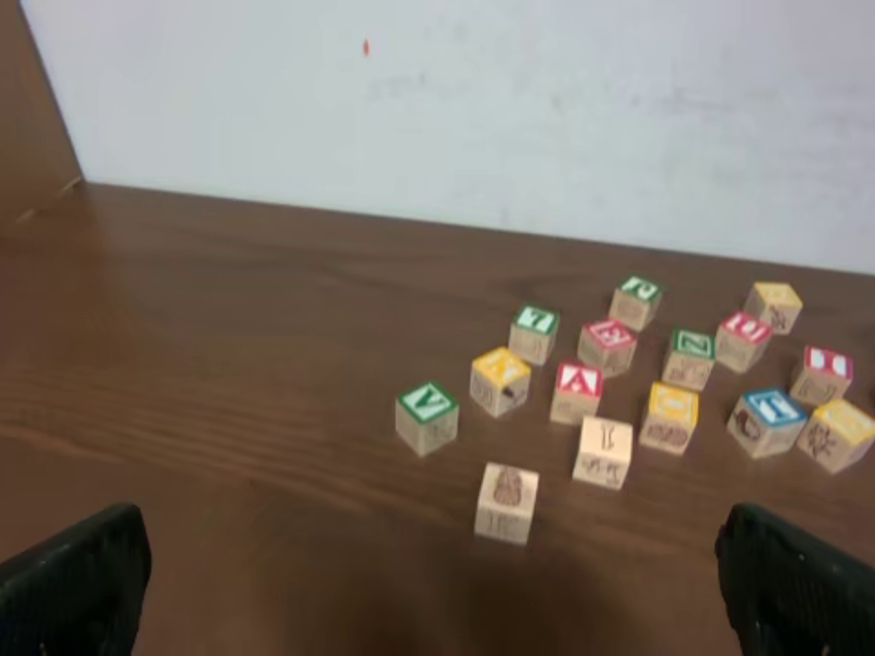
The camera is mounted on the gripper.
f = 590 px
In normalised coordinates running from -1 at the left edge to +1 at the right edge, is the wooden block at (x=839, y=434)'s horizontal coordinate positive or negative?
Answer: positive
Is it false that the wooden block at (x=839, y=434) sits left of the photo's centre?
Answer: yes
